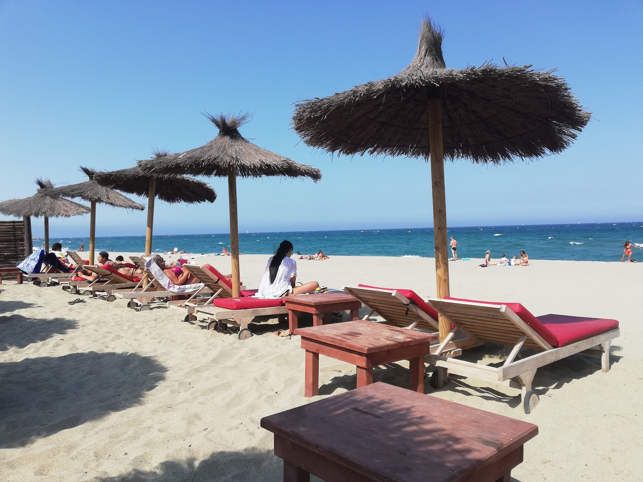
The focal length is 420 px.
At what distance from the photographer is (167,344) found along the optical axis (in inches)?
197

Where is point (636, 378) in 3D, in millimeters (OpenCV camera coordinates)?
(2723, 1194, 3641)

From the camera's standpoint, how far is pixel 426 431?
1.63 metres

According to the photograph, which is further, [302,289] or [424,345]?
[302,289]

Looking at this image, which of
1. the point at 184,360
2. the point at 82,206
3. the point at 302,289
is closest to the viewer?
the point at 184,360

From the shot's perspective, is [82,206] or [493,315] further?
[82,206]

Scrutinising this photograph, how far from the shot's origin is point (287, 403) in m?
3.21

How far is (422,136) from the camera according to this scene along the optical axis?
16.7 feet

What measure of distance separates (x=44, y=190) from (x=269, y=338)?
419 inches

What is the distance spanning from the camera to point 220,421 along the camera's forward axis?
291cm

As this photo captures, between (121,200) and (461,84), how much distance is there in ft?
32.8

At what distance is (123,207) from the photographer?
11.1 meters

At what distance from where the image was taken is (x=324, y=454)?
1.51m

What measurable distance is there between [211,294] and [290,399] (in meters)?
4.49

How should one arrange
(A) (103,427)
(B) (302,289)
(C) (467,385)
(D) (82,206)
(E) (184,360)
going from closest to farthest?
(A) (103,427), (C) (467,385), (E) (184,360), (B) (302,289), (D) (82,206)

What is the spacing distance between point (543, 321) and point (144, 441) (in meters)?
3.69

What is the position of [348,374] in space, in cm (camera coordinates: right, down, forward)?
(25, 124, 391)

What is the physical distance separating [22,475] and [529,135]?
5.02 meters

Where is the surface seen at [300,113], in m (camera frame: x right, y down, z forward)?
(-0.20, -1.22, 4.04)

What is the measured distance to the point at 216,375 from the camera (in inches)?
152

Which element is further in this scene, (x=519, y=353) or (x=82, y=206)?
(x=82, y=206)

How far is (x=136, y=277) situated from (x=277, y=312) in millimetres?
4879

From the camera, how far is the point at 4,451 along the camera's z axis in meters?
2.52
